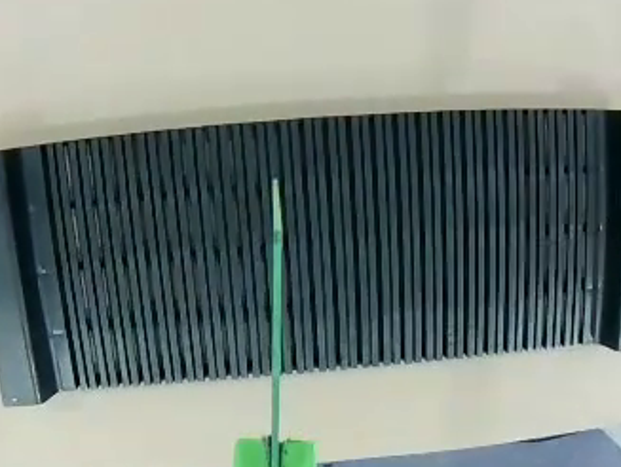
(1) I want to know how far pixel 430,268 is from the camera. (in millimetres) No need to be exact. Return JSON.
Solution: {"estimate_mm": 472}
(2) how far away is pixel 84,447 from the camera in this shot
(in millimetres) No need to be exact. Return JSON.
Solution: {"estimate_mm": 492}
(3) Camera distance of pixel 587,80? (in millimetres) No need to be exact. Return JSON.
Solution: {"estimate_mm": 485}
(4) depth from camera for pixel 67,21
(in millimetres) No need to be exact. Return JSON.
Solution: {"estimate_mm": 441}
(5) Is pixel 551,188 nearer than 900 mm to the camera or not? Return JSON.
Solution: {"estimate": true}
(6) distance camera pixel 27,458
(in millimetres) No need to be exact. Return JSON.
Solution: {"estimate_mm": 489}
(7) What's the distance to pixel 88,169 from the camera position? (in millimetres) No need to be exact. Return JSON.
Solution: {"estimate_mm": 438}
